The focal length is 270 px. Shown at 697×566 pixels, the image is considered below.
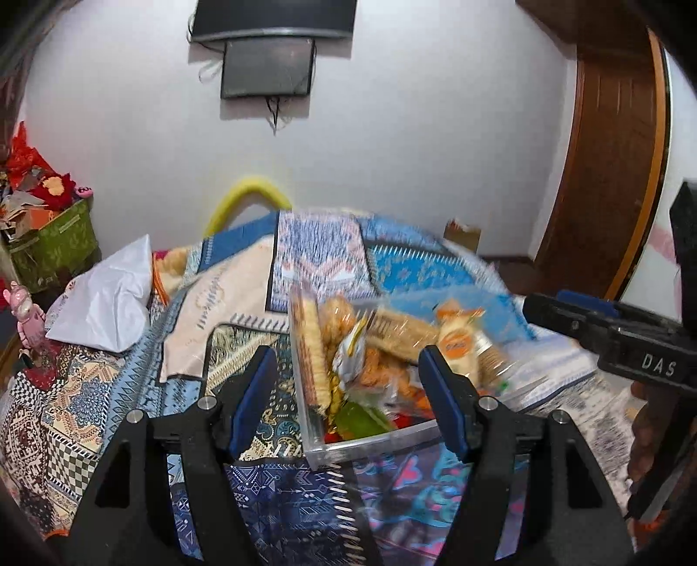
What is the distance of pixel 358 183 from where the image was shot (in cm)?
129.9

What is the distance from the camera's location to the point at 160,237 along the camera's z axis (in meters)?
1.161

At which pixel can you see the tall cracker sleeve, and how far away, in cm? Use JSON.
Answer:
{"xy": [312, 348], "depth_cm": 21.5}

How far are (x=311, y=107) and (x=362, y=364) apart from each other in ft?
3.916

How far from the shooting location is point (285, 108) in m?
1.005

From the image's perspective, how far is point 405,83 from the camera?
40.81 inches

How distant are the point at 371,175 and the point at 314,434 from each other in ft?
4.260

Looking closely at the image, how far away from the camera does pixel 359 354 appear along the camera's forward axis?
0.224m

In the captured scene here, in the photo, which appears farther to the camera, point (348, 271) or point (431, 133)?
point (431, 133)

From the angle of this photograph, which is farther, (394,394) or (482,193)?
(482,193)

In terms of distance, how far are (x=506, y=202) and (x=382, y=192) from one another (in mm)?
953

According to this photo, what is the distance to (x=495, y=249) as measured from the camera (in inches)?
70.99

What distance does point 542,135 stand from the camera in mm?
1319

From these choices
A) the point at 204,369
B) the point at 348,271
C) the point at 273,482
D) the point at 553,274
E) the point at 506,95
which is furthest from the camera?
the point at 553,274

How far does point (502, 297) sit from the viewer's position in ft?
1.431

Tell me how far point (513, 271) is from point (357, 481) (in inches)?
82.60

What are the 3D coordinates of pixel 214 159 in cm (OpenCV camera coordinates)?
(-62.8, -57.0, 104.8)

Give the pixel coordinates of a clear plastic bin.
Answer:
(375, 440)

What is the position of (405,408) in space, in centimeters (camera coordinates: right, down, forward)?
(4.7, 10.7, 20.4)
